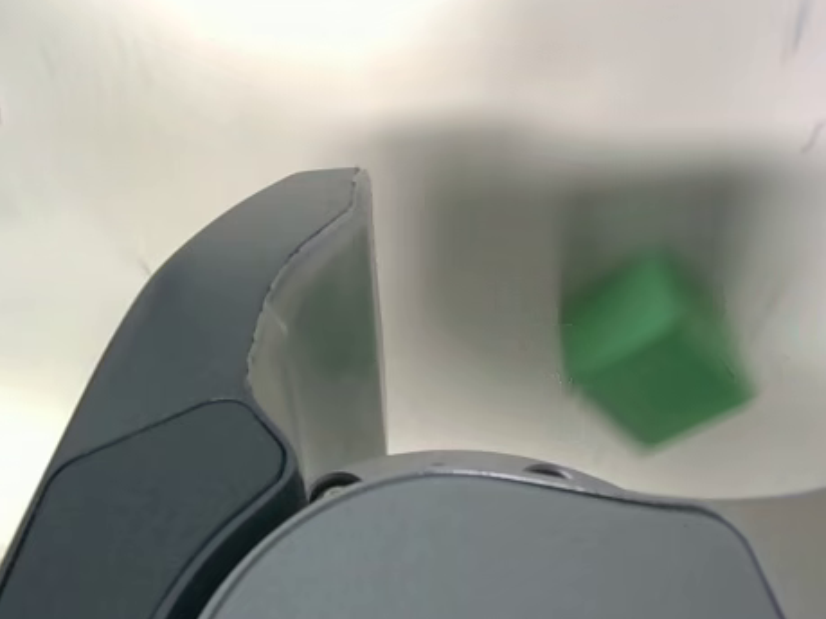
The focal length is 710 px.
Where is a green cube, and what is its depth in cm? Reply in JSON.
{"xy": [648, 351], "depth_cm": 20.0}
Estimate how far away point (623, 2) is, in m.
0.187
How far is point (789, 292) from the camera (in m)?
0.226
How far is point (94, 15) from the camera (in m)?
0.216
